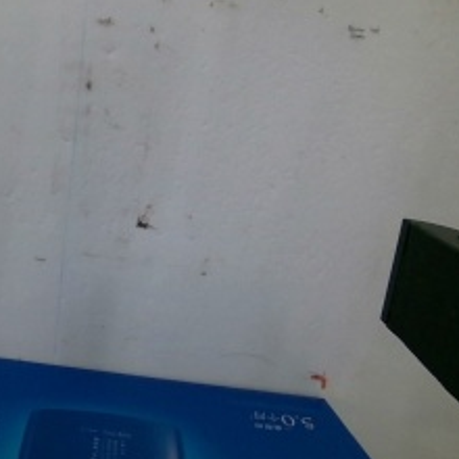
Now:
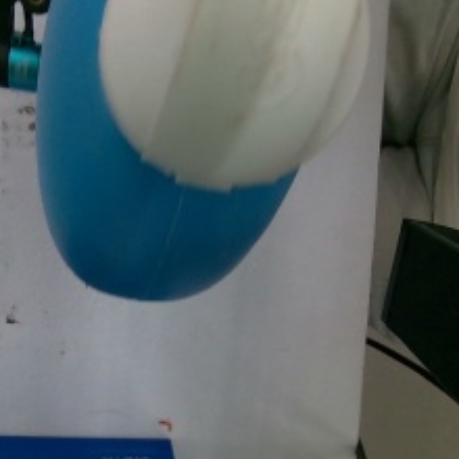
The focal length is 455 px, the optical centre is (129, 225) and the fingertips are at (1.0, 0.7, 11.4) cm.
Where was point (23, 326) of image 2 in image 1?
[158, 233]
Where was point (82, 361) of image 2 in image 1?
[227, 288]
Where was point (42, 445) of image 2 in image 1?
[169, 389]
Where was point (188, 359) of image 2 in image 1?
[362, 301]
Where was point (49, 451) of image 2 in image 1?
[181, 397]
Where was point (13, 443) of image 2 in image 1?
[129, 382]
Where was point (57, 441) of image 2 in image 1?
[185, 386]
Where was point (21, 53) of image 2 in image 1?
out of view
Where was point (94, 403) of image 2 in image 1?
[234, 344]
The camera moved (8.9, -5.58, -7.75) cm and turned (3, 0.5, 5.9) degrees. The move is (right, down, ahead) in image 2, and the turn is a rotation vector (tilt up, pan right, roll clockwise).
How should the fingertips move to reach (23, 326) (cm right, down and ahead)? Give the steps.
Match in image 1: (158, 233)
Lens distortion: small
Without the rotation = (158, 233) rotated by (-3, -0.5, -5.9) degrees = (156, 254)
Shift in x = 156 − 23 = 133 px
Pixels from centre = 156 − 129 = 27 px
Depth = (focal length × move right − pixels from centre × move ahead) ÷ shift = (455 × 8.9 − 27 × (-7.75)) ÷ 133 = (4049.5 − (-209.25)) ÷ 133 = 4258.75 ÷ 133 = 32.0 cm
Right of the camera = (x − centre x) × depth ÷ focal length = (23 − 129) × 32.0 ÷ 455 = -7.5 cm
Down from the camera = (y − centre y) × depth ÷ focal length = (326 − 225) × 32.0 ÷ 455 = 7.1 cm
From the fingertips = (right, down, depth) − fingertips = (-7.5, 7.1, 32.0) − (1.0, 0.7, 11.4) = (-8.5, 6.4, 20.6) cm
Between the fingers? no
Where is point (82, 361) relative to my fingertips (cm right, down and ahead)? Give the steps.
Match in image 1: (227, 288)
Lens distortion: small
Without the rotation = (227, 288) rotated by (-3, -0.5, -5.9) degrees = (231, 302)
Shift in x = 231 − 82 = 149 px
Pixels from centre = 231 − 129 = 102 px
Depth = (focal length × move right − pixels from centre × move ahead) ÷ shift = (455 × 8.9 − 102 × (-7.75)) ÷ 149 = (4049.5 − (-790.5)) ÷ 149 = 4840 ÷ 149 = 32.5 cm
Right of the camera = (x − centre x) × depth ÷ focal length = (82 − 129) × 32.5 ÷ 455 = -3.4 cm
Down from the camera = (y − centre y) × depth ÷ focal length = (361 − 225) × 32.5 ÷ 455 = 9.7 cm
From the fingertips = (right, down, depth) − fingertips = (-3.4, 9.7, 32.5) − (1.0, 0.7, 11.4) = (-4.4, 9.0, 21.1) cm
Between the fingers? no
